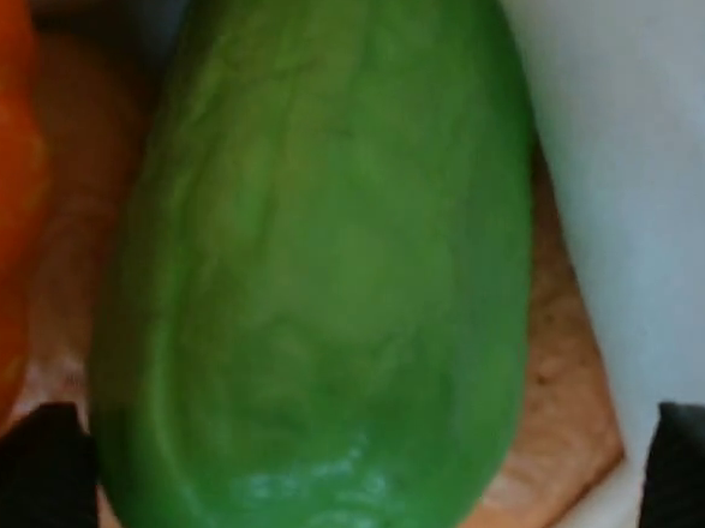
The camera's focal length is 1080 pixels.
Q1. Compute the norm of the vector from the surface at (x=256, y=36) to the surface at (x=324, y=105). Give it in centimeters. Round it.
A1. 1 cm

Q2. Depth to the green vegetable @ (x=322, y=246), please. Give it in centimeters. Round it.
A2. 11 cm

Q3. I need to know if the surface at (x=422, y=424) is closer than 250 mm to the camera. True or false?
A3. true

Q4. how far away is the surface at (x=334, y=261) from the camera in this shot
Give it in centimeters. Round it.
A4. 11 cm

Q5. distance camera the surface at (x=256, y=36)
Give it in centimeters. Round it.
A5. 11 cm

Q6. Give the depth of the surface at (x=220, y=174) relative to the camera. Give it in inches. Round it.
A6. 4 in

